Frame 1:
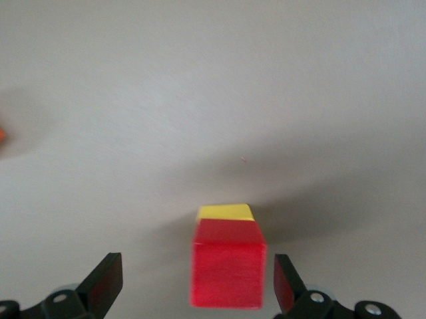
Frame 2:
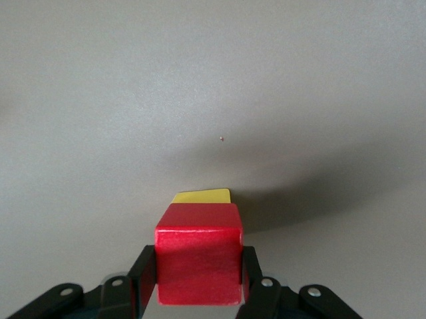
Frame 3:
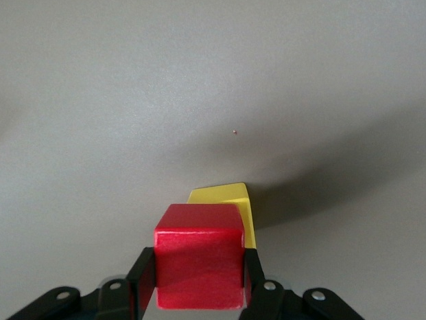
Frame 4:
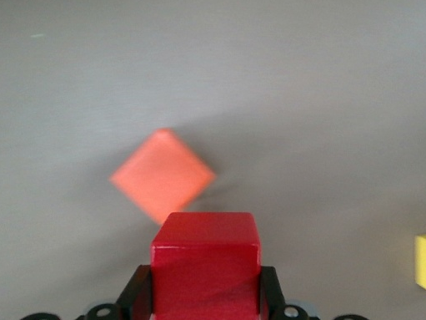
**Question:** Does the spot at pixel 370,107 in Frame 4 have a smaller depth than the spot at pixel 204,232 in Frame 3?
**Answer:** Nope

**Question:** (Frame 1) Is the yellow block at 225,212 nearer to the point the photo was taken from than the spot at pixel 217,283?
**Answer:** Nope

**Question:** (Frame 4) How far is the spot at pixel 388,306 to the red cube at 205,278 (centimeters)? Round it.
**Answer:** 25

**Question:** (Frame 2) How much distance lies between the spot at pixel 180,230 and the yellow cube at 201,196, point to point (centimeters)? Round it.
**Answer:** 8

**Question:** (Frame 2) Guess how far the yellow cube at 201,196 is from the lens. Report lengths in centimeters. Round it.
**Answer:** 22

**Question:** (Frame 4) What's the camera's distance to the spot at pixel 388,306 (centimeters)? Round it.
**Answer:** 31

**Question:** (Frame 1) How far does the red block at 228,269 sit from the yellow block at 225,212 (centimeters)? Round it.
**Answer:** 8

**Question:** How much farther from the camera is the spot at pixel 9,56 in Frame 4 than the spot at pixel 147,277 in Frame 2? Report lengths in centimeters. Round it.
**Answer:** 12

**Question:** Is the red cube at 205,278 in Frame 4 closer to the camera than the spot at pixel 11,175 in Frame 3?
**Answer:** Yep

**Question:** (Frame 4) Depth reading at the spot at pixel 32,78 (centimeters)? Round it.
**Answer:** 26

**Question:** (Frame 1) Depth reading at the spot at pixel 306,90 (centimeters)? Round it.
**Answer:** 26

